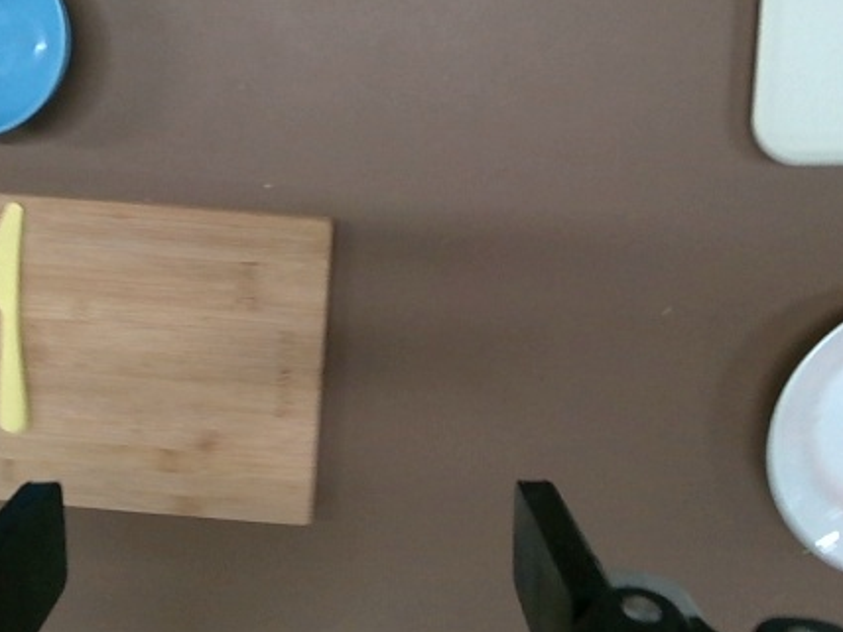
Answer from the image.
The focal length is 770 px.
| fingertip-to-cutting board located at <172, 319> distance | 16.3 inches |
